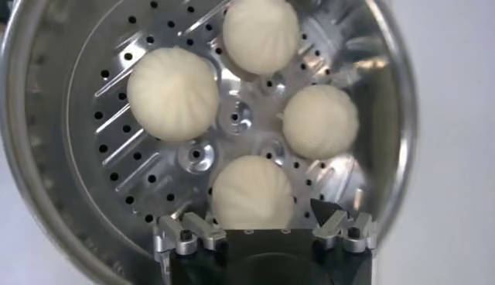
the bun at (172, 93) width estimate - 7 centimeters
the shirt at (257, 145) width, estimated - not visible
